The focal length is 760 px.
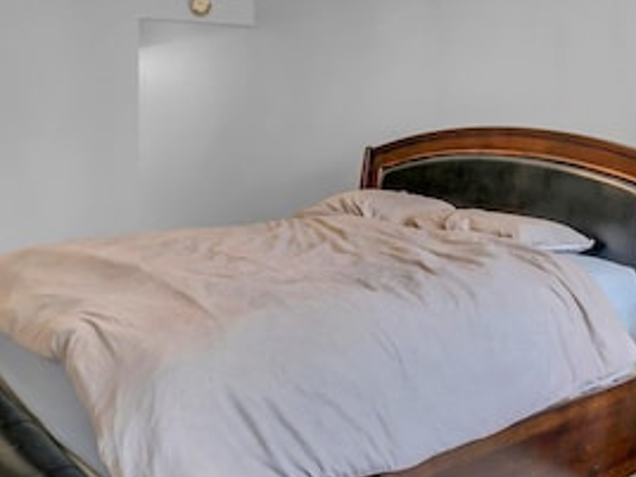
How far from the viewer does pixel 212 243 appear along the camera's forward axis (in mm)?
2963

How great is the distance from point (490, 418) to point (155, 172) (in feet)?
13.1

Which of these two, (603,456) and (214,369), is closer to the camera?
(214,369)

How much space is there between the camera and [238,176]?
569 cm

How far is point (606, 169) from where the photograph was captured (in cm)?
338

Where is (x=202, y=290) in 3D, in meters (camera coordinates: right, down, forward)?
(-0.33, 0.14, 2.12)

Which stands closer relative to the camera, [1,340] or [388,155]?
[1,340]

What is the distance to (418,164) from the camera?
4.13 meters

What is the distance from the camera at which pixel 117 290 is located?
2184 mm

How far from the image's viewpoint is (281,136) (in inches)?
211

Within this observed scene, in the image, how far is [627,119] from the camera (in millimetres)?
3681

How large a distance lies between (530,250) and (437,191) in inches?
44.7

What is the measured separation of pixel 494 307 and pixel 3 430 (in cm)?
144

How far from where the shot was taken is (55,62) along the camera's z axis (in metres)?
4.58

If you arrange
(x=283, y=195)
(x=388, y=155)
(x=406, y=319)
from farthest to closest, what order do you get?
(x=283, y=195)
(x=388, y=155)
(x=406, y=319)

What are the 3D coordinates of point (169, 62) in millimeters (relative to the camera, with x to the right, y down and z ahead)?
(-1200, -1415, 5924)

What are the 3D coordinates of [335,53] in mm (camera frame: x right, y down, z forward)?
(105, -1215, 4921)

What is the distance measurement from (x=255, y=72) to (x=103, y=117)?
126 cm

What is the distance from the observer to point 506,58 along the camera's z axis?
4.06 metres

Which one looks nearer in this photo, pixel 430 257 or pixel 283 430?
pixel 283 430

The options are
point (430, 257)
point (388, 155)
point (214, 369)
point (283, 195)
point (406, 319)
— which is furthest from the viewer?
point (283, 195)

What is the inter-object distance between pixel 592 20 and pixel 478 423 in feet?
7.66

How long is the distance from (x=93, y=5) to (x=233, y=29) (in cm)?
123
